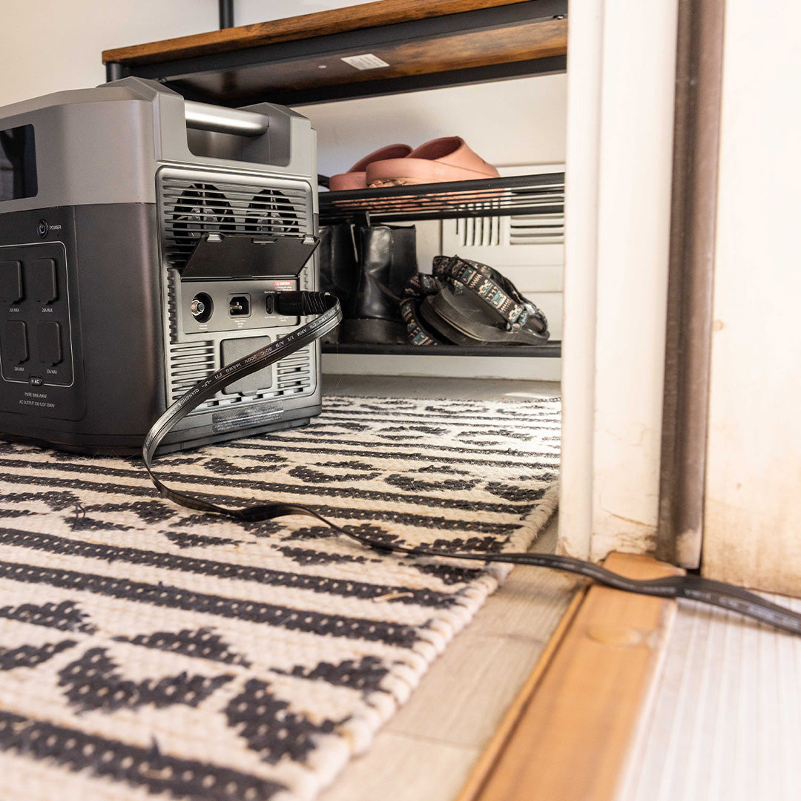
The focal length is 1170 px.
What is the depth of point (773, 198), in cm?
81.4
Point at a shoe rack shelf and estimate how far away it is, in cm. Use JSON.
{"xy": [447, 201], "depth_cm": 156.5}
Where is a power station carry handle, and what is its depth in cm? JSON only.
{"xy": [224, 119], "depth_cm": 117.2}
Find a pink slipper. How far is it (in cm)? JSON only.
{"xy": [431, 165], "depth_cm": 149.4}
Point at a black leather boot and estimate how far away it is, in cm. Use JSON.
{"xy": [379, 285], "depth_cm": 158.2}
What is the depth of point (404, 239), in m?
1.63
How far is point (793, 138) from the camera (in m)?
0.81
